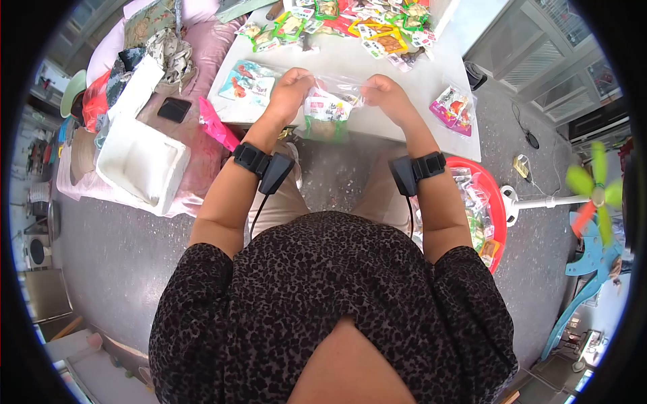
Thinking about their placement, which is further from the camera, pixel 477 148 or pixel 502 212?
pixel 502 212

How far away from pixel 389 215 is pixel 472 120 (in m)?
0.380

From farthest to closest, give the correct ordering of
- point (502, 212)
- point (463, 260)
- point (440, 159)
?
point (502, 212), point (440, 159), point (463, 260)

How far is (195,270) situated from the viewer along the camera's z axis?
18.2 centimetres

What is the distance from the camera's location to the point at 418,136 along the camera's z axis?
11.57 inches

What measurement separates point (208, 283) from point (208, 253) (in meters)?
0.051

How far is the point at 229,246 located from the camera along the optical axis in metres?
0.263

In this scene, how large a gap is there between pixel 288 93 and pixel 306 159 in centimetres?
64.3

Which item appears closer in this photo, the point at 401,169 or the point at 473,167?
the point at 401,169

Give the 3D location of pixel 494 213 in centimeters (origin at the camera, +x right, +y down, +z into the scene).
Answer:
(83.2, 5.3, 75.5)

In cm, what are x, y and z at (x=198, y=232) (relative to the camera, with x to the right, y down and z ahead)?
(-17.6, 4.3, 24.8)

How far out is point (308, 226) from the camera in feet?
0.896

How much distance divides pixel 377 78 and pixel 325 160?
2.123ft

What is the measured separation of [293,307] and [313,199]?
0.769 meters

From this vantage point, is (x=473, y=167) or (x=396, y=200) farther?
(x=473, y=167)

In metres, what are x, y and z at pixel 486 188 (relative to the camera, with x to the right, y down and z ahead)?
(0.780, -0.066, 0.768)

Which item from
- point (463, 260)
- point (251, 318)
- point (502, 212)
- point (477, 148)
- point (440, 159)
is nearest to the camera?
point (251, 318)

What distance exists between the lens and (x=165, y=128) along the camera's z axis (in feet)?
1.577

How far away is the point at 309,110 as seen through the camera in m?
0.346

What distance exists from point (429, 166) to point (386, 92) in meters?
0.139

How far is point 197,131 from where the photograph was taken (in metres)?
0.522

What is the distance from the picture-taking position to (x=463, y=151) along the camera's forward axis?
1.494 ft

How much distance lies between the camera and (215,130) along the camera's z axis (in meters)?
0.462
